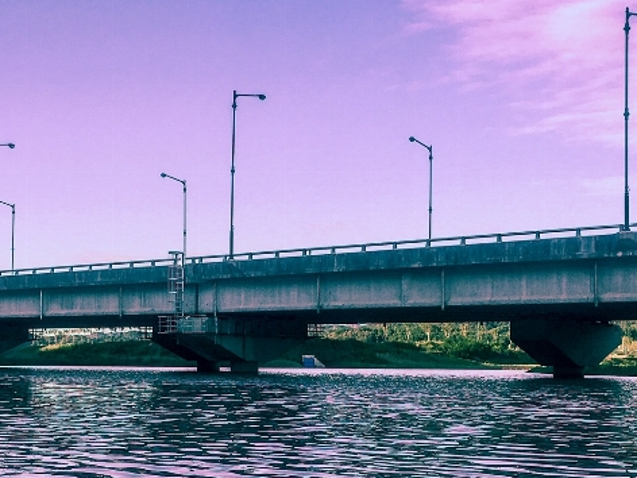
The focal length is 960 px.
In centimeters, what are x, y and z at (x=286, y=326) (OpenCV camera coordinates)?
(-252, 689, 7498)

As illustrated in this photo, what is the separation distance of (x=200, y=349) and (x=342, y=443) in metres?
51.6

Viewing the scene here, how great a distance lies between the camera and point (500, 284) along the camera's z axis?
57.2 metres

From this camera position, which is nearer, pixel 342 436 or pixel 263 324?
pixel 342 436

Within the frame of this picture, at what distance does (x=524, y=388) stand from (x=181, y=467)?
40.8 metres

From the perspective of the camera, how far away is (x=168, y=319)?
229 feet

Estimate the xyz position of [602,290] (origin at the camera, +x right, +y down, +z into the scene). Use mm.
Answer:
(15492, 2940, 53826)

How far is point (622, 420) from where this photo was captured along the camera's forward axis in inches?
1098

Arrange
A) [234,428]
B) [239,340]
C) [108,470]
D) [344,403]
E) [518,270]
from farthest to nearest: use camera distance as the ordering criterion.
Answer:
[239,340] > [518,270] > [344,403] > [234,428] > [108,470]

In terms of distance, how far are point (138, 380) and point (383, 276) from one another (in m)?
17.1

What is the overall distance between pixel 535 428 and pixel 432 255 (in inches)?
1355

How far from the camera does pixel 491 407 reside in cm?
3481

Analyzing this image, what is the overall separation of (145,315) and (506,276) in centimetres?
2849

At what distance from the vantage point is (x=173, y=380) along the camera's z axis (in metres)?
60.1

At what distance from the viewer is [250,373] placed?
73665mm

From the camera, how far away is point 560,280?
2174 inches

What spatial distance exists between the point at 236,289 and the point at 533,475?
175 feet

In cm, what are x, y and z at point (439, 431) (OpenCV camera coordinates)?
(295, 474, 2350)

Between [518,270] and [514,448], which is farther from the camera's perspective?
[518,270]

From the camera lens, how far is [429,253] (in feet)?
193

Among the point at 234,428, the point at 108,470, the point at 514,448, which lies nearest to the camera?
the point at 108,470

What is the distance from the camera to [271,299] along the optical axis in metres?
65.6

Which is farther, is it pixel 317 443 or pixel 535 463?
pixel 317 443
